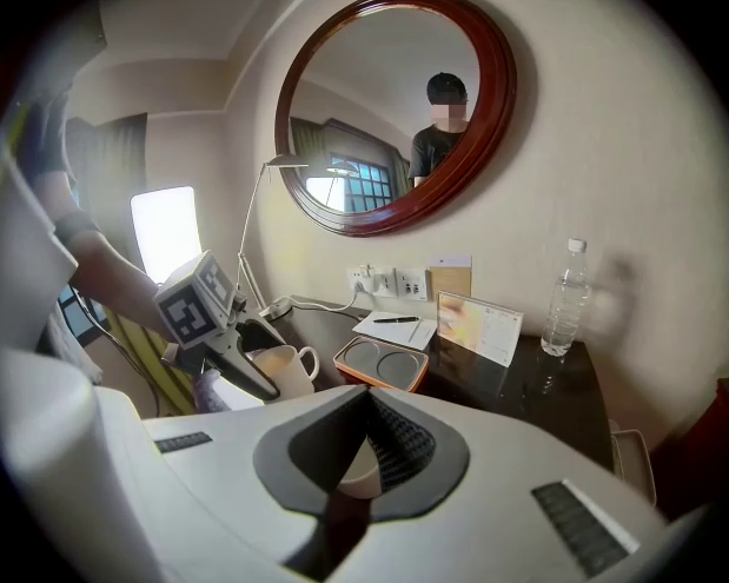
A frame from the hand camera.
The spot at pixel [320, 130] or the spot at pixel [254, 312], which one's closer?

the spot at pixel [254, 312]

The spot at pixel [269, 362] or the spot at pixel [223, 239], which one's closer?

the spot at pixel [269, 362]

The spot at pixel [295, 164] or the spot at pixel [343, 303], which one's closer?

the spot at pixel [295, 164]

What depth does the camera see the spot at pixel [273, 271] at? Report lengths in cm.

about 99.9cm

